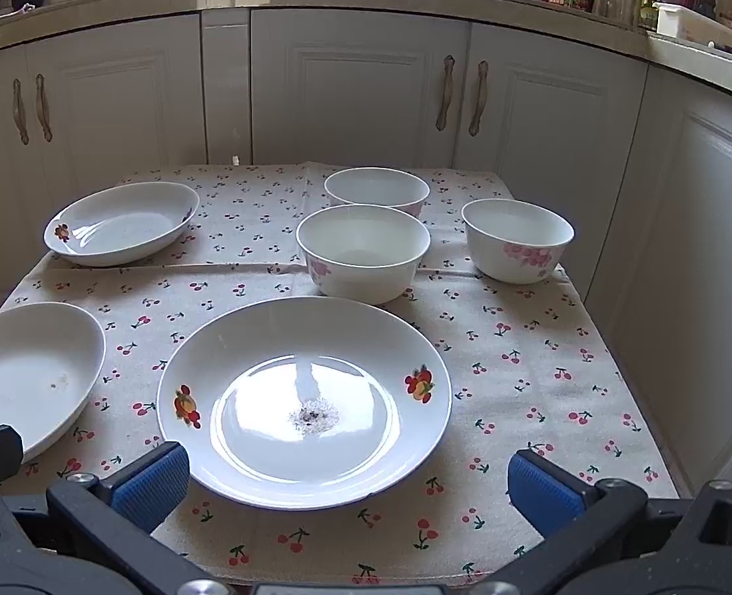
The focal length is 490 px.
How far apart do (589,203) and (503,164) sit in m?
0.223

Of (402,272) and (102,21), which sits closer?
(402,272)

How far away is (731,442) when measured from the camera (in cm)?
59.2

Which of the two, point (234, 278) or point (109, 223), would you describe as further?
point (109, 223)

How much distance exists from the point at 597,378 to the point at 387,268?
188 millimetres

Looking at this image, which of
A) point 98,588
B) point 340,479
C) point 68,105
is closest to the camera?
point 98,588

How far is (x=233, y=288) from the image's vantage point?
44.1 centimetres

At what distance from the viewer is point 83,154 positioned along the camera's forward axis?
857 millimetres

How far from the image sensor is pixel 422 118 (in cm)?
87.9

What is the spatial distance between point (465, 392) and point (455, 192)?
14.69 inches

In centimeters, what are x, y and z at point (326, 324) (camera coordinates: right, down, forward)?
(-2.9, 2.0, 36.5)

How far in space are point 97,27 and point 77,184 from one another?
33.4 cm

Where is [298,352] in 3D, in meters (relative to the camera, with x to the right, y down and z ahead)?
(-0.049, 0.040, 0.358)

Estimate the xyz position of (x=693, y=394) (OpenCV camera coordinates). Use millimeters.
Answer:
(568, 156, 710)

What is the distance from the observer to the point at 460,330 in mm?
403

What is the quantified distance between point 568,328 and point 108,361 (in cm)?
38.5

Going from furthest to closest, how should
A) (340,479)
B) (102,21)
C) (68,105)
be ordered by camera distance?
(68,105) > (102,21) > (340,479)

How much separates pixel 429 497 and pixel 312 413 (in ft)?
0.311

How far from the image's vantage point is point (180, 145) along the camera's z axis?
0.874 meters

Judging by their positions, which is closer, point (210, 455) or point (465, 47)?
point (210, 455)

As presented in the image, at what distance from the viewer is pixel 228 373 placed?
0.335 m

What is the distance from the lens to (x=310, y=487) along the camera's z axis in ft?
0.882

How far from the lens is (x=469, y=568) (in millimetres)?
230
